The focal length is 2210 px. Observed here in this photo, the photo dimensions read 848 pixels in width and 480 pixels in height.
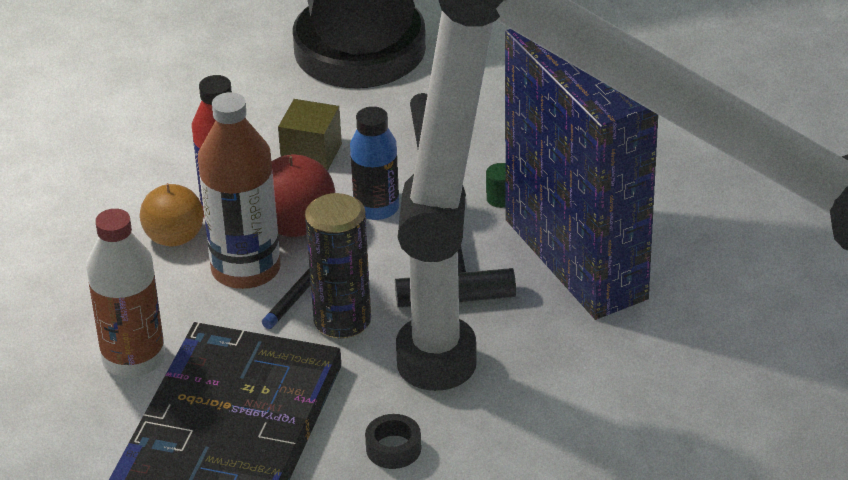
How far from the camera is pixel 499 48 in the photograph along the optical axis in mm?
2357

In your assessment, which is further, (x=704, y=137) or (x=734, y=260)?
(x=734, y=260)

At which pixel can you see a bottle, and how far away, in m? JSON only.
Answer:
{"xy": [375, 164], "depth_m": 2.099}

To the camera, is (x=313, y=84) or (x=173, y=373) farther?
(x=313, y=84)

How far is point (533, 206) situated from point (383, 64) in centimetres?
30.8

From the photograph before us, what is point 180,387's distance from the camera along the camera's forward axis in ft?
6.360

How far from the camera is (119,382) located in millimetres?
1977

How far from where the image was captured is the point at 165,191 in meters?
2.095

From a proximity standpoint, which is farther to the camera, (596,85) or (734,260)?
(734,260)

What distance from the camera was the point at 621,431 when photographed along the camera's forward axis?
6.277 ft

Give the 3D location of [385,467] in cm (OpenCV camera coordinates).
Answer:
(-3.3, 19.4, 188.7)

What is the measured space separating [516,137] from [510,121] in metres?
0.016

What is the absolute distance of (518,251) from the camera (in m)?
2.101

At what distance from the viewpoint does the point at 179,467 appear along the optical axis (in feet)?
6.115

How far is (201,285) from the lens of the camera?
2.075 meters

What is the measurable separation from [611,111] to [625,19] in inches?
20.38

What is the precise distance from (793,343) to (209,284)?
54.4 centimetres

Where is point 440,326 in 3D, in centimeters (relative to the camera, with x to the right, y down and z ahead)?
(1.4, 7.5, 192.4)
